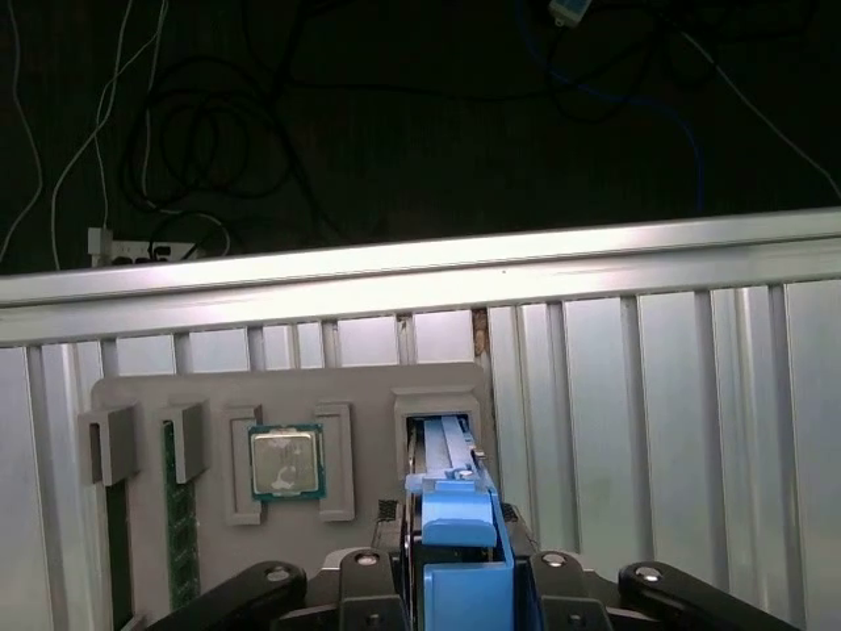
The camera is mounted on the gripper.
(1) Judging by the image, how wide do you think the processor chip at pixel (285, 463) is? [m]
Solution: Somewhere near 0.036 metres.
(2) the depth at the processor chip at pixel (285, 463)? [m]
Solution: Looks like 0.257 metres.
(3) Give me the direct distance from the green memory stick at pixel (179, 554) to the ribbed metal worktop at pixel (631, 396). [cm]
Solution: The distance is about 24.4 centimetres.
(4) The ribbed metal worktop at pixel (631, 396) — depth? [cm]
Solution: Somewhere near 27.8 centimetres.
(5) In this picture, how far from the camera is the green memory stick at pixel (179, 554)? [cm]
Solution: 25.1 centimetres.
